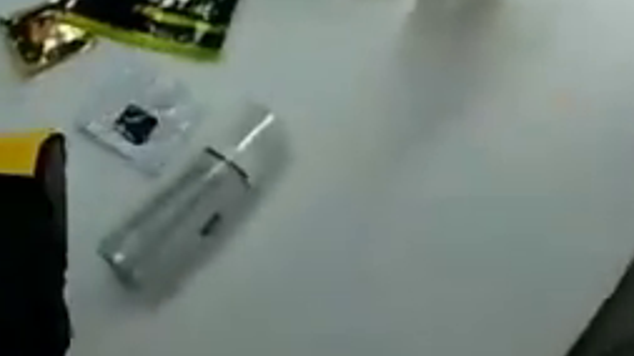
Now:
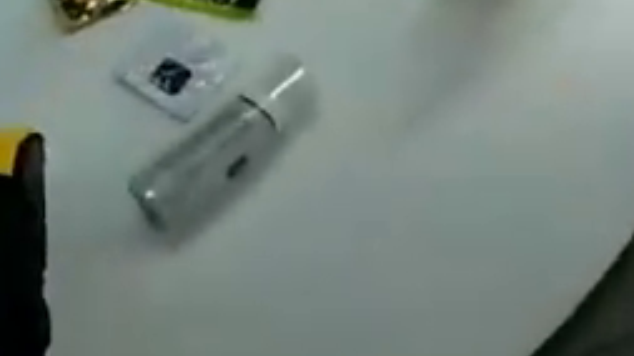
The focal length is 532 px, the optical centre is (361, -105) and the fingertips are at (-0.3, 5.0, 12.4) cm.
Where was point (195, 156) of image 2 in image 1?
[165, 215]
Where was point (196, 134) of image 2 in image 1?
[165, 191]
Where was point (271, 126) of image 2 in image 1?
[242, 180]
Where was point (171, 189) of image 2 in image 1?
[141, 250]
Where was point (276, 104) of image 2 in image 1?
[246, 155]
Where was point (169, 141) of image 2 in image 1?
[137, 198]
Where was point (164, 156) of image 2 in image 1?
[133, 216]
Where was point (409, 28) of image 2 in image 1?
[383, 63]
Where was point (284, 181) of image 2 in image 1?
[260, 235]
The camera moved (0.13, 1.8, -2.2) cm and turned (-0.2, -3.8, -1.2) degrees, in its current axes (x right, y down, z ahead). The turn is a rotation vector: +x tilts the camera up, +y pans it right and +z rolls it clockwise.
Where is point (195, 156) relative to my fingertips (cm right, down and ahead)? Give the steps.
In image 1: (165, 215)
Lens distortion: too large to triangulate
Estimated depth ≈ 23.2 cm
Right of the camera ≈ -8.2 cm
Down from the camera ≈ 12.9 cm
From the fingertips = (right, down, depth) - fingertips = (-8.2, 12.9, 23.2) - (-0.3, 5.0, 12.4) = (-7.9, 7.9, 10.8) cm
If I closed now, would that point be between the fingertips? no
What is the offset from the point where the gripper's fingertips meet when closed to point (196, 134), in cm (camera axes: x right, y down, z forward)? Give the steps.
In image 1: (165, 191)
Lens distortion: too large to triangulate
Estimated depth ≈ 24.5 cm
Right of the camera ≈ -8.5 cm
Down from the camera ≈ 12.3 cm
From the fingertips = (right, down, depth) - fingertips = (-8.5, 12.3, 24.5) - (-0.3, 5.0, 12.4) = (-8.2, 7.3, 12.1) cm
If I closed now, would that point be between the fingertips? no
